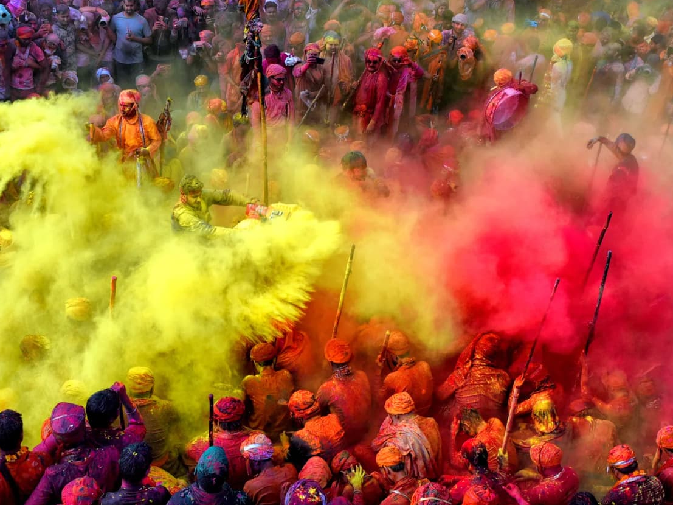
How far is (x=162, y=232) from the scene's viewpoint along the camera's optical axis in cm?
858

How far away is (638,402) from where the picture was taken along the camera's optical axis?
7.32 m

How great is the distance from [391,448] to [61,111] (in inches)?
254

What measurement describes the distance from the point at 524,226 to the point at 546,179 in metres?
2.02

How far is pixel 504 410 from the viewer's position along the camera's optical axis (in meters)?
7.11

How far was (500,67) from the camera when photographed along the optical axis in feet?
44.3

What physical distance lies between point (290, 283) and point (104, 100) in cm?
529

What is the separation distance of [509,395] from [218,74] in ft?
28.4

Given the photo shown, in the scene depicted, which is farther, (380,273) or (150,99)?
(150,99)

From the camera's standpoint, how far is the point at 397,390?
6967 mm

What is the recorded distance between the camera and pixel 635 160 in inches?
378

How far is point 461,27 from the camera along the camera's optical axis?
1375 cm

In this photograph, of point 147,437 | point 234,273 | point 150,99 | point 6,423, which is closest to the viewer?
point 6,423

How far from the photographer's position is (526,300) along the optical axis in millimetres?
8331

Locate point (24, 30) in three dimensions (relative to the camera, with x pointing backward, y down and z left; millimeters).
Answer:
(-11894, -3736, 5240)

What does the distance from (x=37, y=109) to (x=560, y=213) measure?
7.09m

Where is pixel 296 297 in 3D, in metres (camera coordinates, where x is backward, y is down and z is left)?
(-7.85, 0.49, 0.43)

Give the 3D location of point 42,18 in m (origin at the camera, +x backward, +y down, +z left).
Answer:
(-12.98, -4.28, 5.38)

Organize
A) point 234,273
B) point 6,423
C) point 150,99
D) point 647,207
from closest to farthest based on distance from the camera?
1. point 6,423
2. point 234,273
3. point 647,207
4. point 150,99

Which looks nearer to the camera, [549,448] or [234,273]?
[549,448]

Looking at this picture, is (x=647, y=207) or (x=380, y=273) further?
(x=647, y=207)

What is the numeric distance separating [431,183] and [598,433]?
4963mm

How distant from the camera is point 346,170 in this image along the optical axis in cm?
945
